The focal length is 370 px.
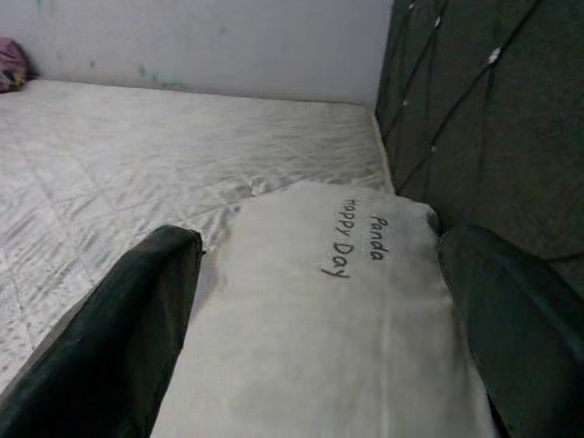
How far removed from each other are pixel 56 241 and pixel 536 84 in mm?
735

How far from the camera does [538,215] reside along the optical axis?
0.316m

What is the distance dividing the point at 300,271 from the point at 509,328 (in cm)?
32.8

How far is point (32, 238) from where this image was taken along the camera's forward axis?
2.165 feet

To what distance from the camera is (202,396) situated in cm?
29.2

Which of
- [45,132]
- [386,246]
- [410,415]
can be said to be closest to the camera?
[410,415]

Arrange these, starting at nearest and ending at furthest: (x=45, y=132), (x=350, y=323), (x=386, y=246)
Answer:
(x=350, y=323)
(x=386, y=246)
(x=45, y=132)

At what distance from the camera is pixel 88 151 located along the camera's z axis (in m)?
0.932

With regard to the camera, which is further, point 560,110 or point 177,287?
point 560,110

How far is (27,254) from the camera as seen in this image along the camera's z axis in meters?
0.628

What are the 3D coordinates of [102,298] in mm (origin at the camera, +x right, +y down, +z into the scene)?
(-33, 15, 64)

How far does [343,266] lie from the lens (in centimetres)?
40.5

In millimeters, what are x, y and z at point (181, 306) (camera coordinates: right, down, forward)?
(-27, 22, 89)

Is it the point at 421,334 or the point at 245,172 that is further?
the point at 245,172

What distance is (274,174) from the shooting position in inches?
34.49

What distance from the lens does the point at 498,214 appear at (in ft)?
1.252

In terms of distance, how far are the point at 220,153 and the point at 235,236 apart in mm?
533

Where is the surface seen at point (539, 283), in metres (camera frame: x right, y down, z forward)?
(0.047, 0.013, 0.071)

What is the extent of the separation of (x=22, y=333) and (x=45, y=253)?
6.60 inches

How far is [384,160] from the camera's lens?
3.126 ft

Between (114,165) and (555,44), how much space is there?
857 mm

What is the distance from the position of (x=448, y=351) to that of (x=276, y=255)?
0.193 m
